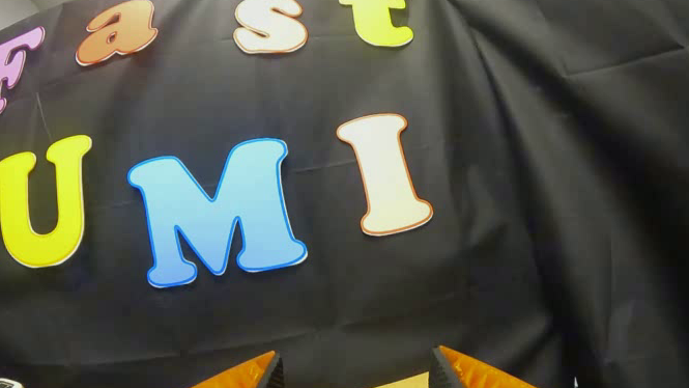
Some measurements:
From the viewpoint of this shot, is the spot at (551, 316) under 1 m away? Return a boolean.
true

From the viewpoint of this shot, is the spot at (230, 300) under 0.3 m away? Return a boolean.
false

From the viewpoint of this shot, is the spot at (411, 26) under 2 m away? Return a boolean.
true

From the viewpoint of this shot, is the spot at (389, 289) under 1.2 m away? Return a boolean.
true

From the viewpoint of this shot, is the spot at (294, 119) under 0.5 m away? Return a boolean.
false

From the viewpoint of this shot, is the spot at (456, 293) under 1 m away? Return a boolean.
true

